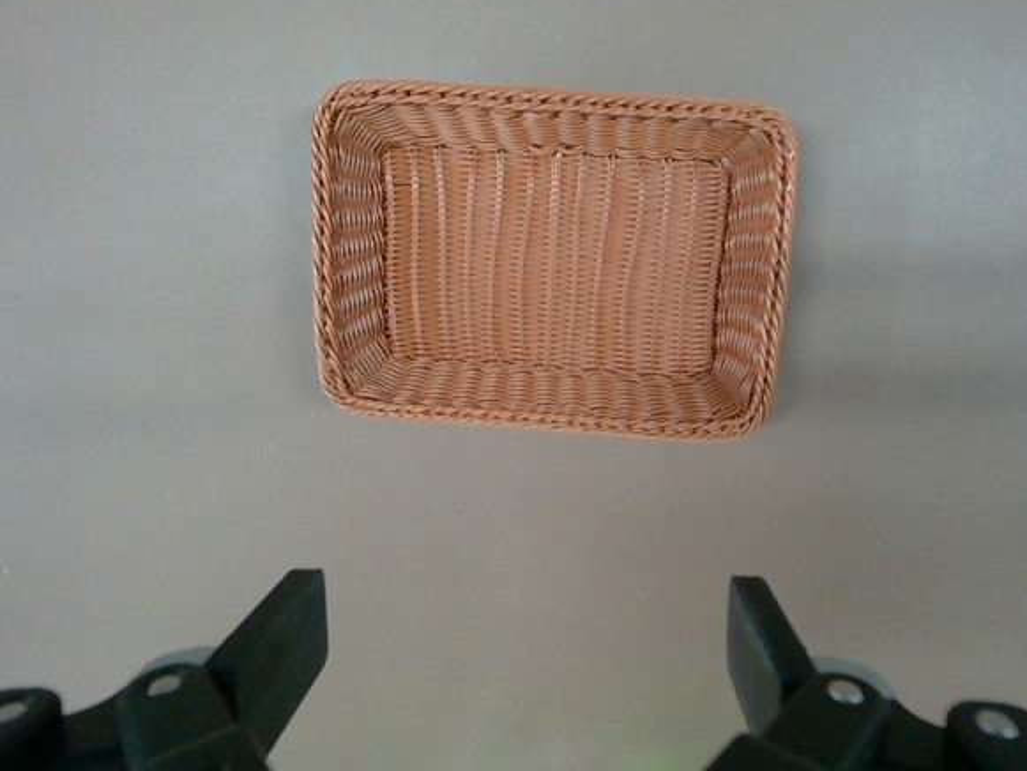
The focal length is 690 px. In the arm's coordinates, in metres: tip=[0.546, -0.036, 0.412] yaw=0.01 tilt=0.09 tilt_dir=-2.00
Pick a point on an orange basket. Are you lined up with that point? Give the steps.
Orange basket: pixel (552, 259)
Where the gripper would land: (578, 344)
Offset right in the image ≈ -0.019 m
Offset up in the image ≈ 0.070 m
Image right, in the arm's axes = (cos(yaw), sin(yaw)) = (cos(0.01), sin(0.01)) = (1.000, 0.010)
Image up, in the arm's axes = (-sin(yaw), cos(yaw)) = (-0.010, 1.000)
Move = offset right × image right + offset up × image up = -0.019 × (1.000, 0.010) + 0.070 × (-0.010, 1.000) = (-0.020, 0.070) m
New position = tip + move = (0.546, -0.036) + (-0.020, 0.070) = (0.526, 0.034) m
Distance to move = √((-0.020)² + 0.070²) = 0.073 m
Lined up (within 0.02 m)? 0.073 ≥ 0.02, so no
